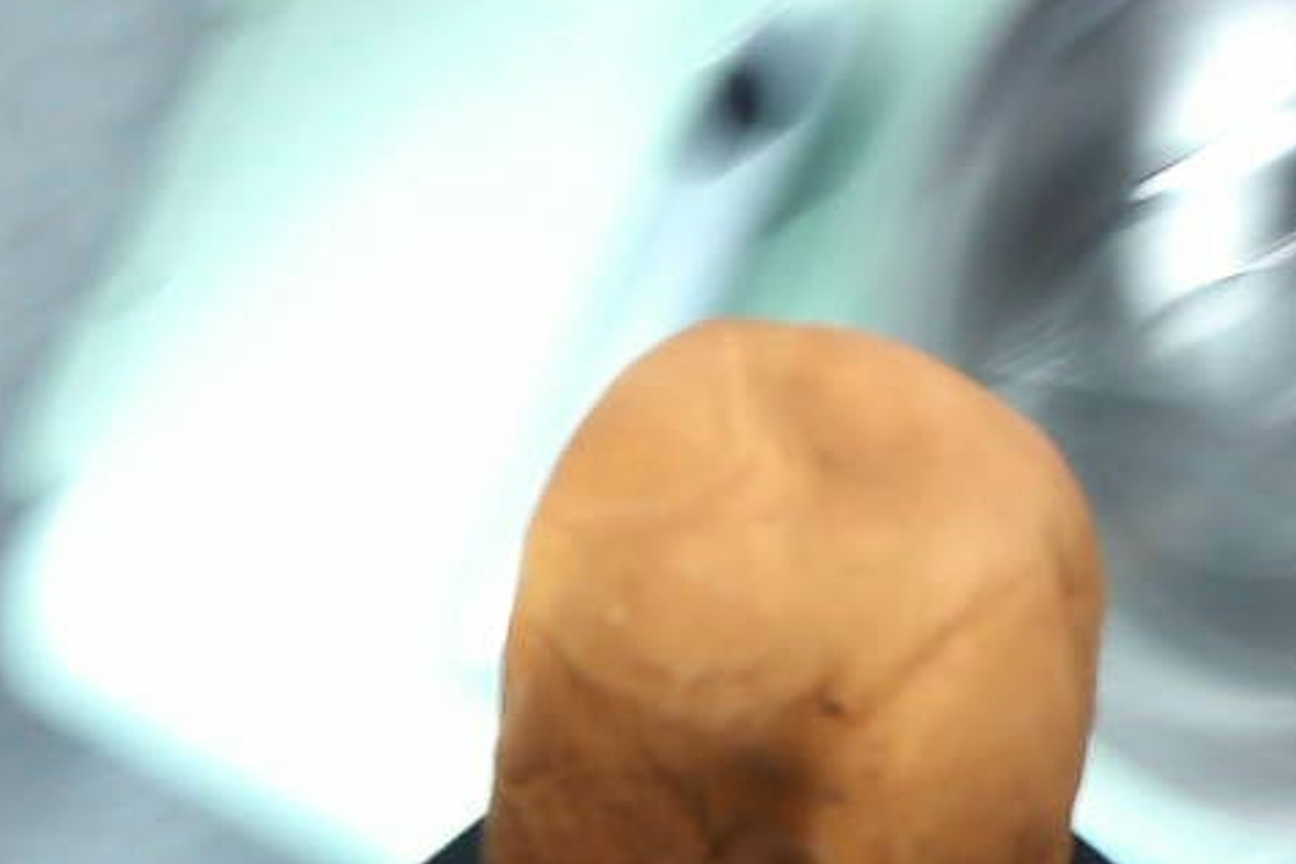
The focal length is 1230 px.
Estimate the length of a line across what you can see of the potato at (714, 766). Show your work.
Physical size: about 4.4 cm
Opposite edges: (500, 743), (1073, 806)
Size in the image = sqrt((1073 - 500)^2 + (806 - 743)^2) = 576 px
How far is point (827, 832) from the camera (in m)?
0.08
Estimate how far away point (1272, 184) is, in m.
0.23
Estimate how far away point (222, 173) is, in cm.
29.1
